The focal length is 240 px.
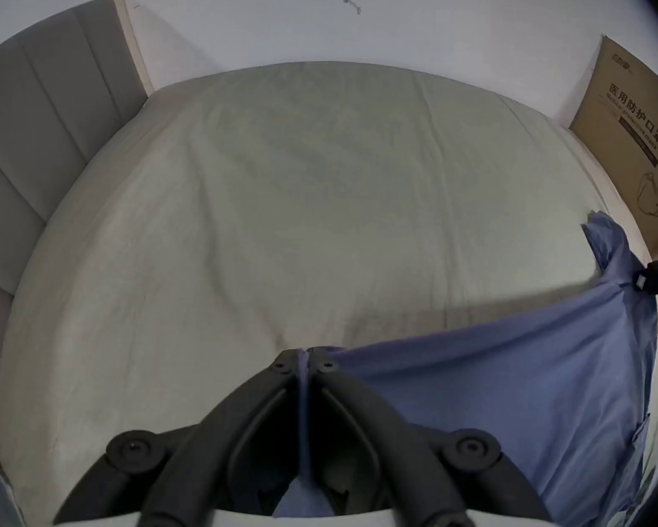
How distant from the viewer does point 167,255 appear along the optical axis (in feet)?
0.60

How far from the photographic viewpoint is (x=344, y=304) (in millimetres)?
171

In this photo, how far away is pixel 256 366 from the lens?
0.15m

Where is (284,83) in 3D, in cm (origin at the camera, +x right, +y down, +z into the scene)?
(-7.9, -35.6, 38.0)

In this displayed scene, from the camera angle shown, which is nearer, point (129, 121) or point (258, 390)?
point (258, 390)

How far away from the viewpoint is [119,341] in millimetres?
142

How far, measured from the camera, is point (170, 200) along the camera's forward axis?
0.710 feet

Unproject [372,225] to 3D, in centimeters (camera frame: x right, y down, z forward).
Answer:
(3.8, -3.3, 20.7)

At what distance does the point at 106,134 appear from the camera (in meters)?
0.33

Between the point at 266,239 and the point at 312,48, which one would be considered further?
the point at 312,48

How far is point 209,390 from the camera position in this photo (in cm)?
13.5

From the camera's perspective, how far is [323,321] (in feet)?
0.54

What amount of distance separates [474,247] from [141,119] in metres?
0.64

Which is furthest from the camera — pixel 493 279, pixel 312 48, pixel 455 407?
pixel 312 48

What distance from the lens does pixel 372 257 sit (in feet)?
0.63

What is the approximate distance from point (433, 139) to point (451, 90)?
300mm

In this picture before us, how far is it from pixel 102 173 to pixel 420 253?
1.559 ft

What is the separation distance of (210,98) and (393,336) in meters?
0.51

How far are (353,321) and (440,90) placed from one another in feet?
1.79

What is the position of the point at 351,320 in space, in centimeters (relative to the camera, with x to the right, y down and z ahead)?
(1.6, 4.0, 16.6)

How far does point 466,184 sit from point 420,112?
17.7cm

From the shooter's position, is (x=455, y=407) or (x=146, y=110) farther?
(x=146, y=110)

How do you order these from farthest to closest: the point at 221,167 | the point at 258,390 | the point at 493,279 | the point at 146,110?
the point at 146,110, the point at 221,167, the point at 493,279, the point at 258,390
